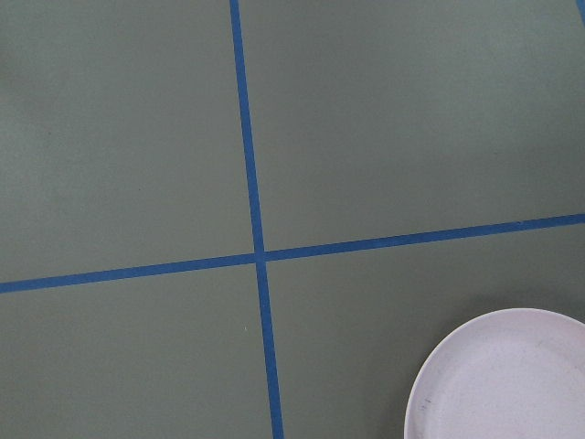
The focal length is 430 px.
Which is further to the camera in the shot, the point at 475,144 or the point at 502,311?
the point at 475,144

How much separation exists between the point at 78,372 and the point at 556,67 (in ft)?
1.930

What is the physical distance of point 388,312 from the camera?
0.412 m

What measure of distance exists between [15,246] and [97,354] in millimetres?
139

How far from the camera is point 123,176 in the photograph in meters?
0.441

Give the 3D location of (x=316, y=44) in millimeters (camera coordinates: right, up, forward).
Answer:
(27, 198, 474)

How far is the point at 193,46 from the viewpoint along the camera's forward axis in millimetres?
474

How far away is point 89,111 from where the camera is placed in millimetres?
457

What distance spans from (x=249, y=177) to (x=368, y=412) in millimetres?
255

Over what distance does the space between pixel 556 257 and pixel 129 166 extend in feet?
1.455

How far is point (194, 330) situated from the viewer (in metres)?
0.408

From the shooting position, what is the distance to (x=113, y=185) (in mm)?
440

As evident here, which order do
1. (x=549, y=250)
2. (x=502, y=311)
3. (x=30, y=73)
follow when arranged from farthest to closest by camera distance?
(x=30, y=73) → (x=549, y=250) → (x=502, y=311)

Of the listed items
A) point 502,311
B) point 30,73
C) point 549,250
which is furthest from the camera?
point 30,73

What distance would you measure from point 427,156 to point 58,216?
0.384 meters

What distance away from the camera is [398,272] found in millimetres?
420

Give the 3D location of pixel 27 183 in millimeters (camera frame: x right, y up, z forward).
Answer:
(-275, 40, 440)

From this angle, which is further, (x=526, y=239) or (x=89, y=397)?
(x=526, y=239)

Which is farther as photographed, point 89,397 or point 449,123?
point 449,123

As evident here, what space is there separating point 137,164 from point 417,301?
0.316 meters

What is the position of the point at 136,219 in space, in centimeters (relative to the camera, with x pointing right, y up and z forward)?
(-15.9, 0.2, 43.2)

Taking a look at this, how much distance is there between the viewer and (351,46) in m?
0.473

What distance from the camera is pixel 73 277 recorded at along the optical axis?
41.9 centimetres
